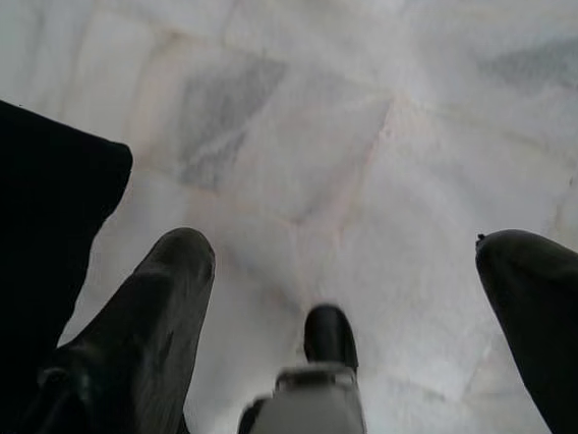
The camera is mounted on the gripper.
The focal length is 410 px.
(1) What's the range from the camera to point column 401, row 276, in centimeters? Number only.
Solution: 59.6
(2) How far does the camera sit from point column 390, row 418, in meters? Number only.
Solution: 0.587
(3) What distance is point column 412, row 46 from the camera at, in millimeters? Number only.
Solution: 624
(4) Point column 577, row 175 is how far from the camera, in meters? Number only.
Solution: 0.586
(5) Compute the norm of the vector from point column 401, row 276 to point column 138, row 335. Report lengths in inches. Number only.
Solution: 22.5
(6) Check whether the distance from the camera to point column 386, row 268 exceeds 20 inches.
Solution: Yep
